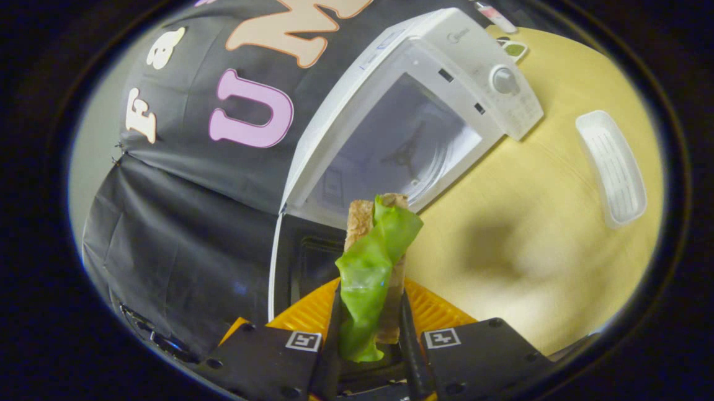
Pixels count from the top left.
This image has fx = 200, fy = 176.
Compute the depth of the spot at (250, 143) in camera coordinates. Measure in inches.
23.8

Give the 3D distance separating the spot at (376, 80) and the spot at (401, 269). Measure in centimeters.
21.4

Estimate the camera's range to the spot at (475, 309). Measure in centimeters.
21.9

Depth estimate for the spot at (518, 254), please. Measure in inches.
7.8

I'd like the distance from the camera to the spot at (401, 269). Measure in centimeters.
11.9

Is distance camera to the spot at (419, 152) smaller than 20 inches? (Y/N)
Y.

